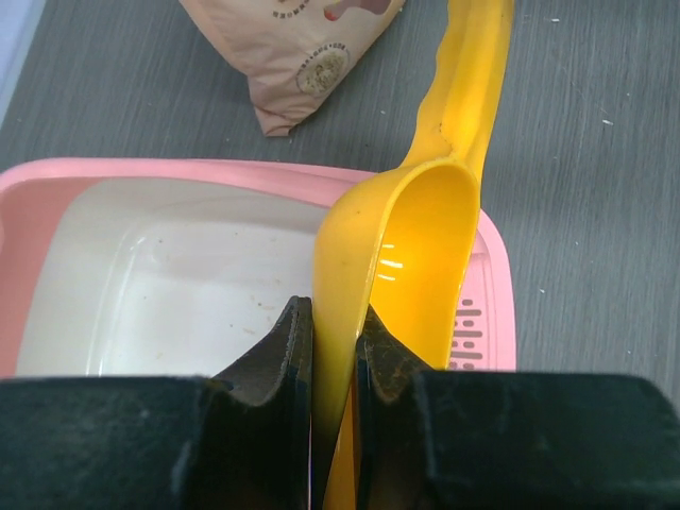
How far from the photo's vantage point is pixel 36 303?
32.6 cm

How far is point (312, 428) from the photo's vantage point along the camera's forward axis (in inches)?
4.32

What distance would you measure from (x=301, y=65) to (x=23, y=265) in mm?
257

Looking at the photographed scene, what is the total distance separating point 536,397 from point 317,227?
0.339 metres

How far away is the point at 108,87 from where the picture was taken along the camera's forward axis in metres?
0.442

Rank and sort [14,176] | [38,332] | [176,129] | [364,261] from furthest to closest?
[176,129] → [38,332] → [14,176] → [364,261]

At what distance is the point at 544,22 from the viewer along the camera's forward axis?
382mm

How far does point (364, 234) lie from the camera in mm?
112

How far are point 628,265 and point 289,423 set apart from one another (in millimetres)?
361

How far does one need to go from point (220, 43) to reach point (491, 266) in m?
0.251

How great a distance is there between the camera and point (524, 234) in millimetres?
351

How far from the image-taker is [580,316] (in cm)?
33.3

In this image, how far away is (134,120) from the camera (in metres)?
0.429

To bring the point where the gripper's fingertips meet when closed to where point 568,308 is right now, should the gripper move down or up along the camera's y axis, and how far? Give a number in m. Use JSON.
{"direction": "down", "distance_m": 0.023}

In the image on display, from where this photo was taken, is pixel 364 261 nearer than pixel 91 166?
Yes

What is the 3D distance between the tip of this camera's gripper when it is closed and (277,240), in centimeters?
24.0

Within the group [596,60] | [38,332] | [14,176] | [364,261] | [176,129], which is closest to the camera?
[364,261]

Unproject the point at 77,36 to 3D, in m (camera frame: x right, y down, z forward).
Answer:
(-0.295, -0.246, 0.461)

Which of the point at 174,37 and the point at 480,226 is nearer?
the point at 480,226

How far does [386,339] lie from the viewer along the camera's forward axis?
10.3cm

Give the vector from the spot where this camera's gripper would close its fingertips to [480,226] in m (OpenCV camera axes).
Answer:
(0.093, -0.038, 0.117)

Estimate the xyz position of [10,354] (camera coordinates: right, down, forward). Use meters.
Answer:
(-0.245, 0.072, 0.305)

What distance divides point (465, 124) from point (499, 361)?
16.6 cm

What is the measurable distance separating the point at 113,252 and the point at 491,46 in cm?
36.3

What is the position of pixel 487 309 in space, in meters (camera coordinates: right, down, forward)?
(0.090, 0.032, 0.258)

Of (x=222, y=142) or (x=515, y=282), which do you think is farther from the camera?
(x=222, y=142)

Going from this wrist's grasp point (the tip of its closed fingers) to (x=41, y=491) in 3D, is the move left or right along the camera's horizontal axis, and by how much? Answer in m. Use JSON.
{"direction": "left", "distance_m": 0.018}
